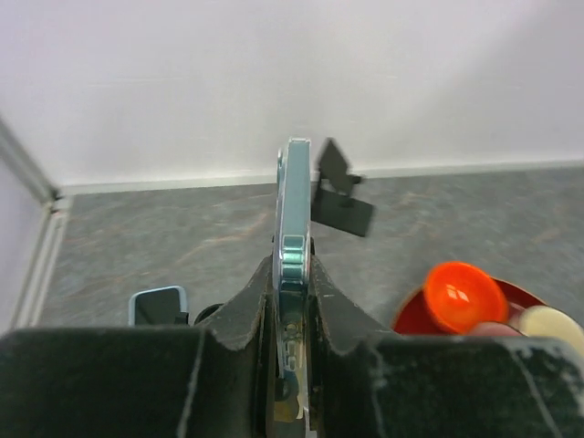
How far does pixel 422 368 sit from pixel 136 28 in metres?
0.546

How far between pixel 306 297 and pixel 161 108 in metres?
0.535

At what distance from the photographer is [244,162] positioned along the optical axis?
0.673m

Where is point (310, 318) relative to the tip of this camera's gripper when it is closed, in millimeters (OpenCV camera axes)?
(5, 8, -52)

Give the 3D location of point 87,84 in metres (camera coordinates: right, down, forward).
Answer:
(-0.302, -0.195, 0.509)

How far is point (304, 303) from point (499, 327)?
396 millimetres

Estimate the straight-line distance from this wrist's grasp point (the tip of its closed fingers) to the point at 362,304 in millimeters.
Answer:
429

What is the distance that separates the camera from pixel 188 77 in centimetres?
52.1

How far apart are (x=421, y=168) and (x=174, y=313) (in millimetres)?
534

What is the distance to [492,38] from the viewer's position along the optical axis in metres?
0.531

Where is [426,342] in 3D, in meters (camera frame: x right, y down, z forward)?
(0.012, 0.012, 0.034)

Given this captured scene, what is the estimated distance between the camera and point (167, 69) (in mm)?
508

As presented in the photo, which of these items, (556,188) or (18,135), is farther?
(556,188)

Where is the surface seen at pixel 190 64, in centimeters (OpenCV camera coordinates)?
(-15.2, -22.2, 50.6)

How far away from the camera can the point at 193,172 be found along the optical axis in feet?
2.204

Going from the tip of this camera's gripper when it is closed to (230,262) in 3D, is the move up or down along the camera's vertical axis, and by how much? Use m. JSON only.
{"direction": "down", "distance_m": 0.050}

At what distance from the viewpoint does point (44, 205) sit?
65.3cm

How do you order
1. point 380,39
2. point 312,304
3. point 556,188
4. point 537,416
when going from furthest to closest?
point 556,188, point 380,39, point 312,304, point 537,416

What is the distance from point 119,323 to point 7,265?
0.226 meters

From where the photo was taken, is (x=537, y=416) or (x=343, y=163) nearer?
(x=537, y=416)

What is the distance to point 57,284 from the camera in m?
0.541

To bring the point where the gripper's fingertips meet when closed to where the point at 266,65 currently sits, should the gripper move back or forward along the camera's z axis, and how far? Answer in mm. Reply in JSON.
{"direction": "forward", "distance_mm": 373}

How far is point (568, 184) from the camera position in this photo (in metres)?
0.723

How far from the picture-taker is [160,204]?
0.636 meters

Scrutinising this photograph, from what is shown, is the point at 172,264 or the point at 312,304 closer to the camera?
the point at 312,304

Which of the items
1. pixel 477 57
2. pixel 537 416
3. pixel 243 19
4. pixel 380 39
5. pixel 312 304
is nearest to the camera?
pixel 537 416

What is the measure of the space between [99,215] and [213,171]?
21.1cm
